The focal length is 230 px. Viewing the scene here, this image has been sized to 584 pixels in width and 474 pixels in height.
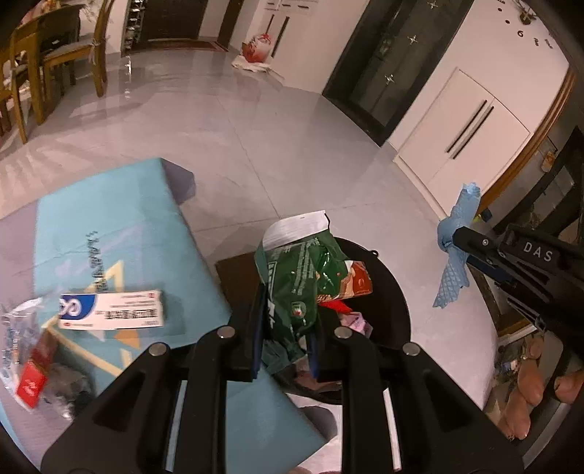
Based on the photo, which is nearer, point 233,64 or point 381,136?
point 381,136

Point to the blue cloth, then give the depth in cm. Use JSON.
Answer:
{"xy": [454, 255], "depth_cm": 14.3}

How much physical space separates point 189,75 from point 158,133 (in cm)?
104.5

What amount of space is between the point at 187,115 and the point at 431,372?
131.8 cm

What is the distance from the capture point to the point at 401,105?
4.398ft

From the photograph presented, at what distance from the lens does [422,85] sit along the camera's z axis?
112.3 centimetres

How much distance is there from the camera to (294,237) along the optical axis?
0.410ft

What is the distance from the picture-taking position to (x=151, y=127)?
2.869 feet

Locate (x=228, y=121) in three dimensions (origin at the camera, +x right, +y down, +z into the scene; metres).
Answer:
(-0.302, -0.619, 1.092)

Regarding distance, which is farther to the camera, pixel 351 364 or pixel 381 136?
pixel 381 136

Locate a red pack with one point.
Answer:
[31,385]

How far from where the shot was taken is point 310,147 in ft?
3.889

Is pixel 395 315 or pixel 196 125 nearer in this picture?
pixel 395 315

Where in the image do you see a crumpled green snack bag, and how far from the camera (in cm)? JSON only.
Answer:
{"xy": [299, 270], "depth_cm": 10.9}

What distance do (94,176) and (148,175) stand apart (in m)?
0.105

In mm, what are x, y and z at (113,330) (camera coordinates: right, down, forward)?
(-187, 105, 178)

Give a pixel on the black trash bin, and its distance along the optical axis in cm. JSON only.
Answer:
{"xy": [396, 303], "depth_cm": 30.4}

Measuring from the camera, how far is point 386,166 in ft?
4.719

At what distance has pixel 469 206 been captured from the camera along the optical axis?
0.528ft

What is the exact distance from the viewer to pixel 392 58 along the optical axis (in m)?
1.444

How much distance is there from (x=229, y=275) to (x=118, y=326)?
0.262 m
